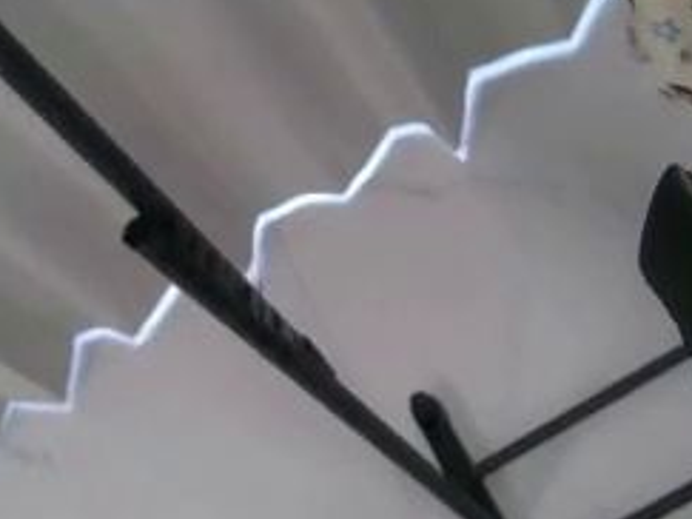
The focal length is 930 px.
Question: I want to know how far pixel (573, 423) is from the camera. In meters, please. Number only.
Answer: 1.159

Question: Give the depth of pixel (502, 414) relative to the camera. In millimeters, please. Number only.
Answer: 1203

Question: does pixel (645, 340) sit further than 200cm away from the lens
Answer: no

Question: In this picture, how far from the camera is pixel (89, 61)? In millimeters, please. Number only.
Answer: 1132

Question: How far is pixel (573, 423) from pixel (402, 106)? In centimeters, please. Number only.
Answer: 53.2

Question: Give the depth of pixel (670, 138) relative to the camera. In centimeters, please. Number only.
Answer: 129.8

